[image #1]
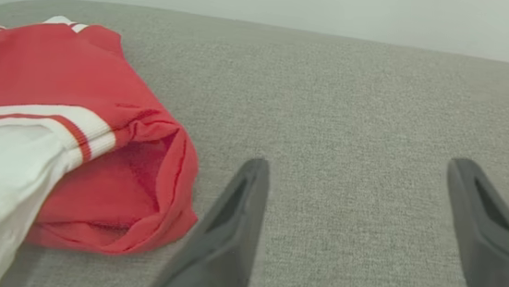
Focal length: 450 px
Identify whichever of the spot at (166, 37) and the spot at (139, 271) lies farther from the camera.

spot at (166, 37)

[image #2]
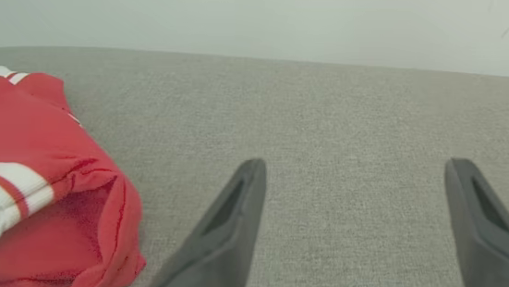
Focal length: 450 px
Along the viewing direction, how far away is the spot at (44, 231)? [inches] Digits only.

8.2

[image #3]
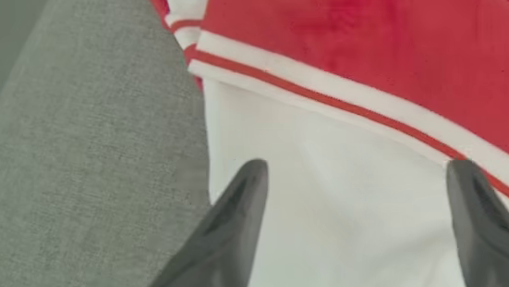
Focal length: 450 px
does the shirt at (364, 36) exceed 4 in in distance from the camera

Yes

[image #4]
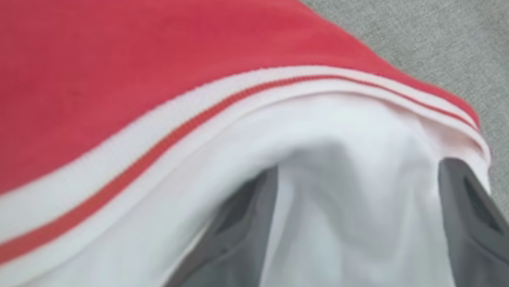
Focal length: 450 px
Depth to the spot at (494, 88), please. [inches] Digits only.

7.8

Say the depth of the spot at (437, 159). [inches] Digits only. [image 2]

11.2

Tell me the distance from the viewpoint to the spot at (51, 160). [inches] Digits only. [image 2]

8.2

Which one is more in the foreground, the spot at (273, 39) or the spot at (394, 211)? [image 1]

spot at (394, 211)

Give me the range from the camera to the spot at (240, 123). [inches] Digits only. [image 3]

6.3

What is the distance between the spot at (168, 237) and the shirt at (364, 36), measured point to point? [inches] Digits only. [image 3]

4.7

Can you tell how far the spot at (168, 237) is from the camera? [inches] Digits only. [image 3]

8.1

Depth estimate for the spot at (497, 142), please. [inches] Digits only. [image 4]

7.3

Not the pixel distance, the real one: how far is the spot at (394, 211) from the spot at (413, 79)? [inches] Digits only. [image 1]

6.1

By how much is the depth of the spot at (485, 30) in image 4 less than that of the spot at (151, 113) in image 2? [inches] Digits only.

4.9

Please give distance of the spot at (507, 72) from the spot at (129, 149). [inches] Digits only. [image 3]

6.5

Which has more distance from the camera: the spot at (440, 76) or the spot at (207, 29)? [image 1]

spot at (207, 29)

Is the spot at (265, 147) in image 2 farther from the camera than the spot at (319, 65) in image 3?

Yes

